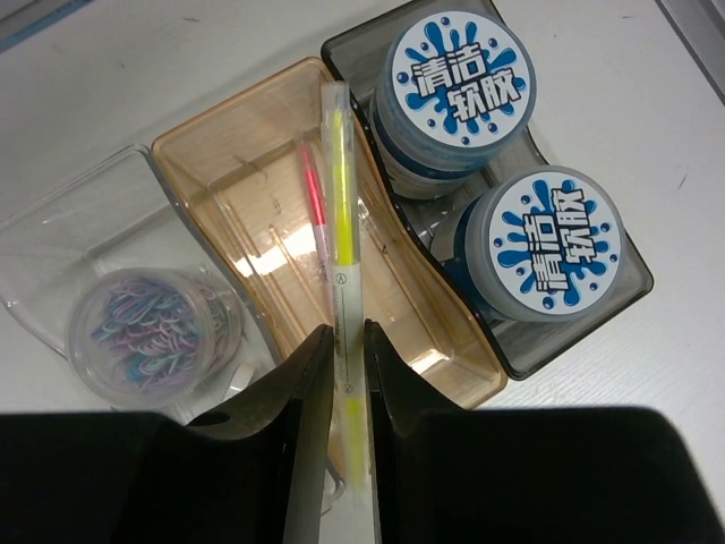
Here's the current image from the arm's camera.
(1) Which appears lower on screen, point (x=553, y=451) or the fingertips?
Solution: point (x=553, y=451)
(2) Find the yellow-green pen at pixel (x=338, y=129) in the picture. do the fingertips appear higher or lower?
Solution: lower
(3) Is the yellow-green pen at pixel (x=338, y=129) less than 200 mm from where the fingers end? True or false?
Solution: true
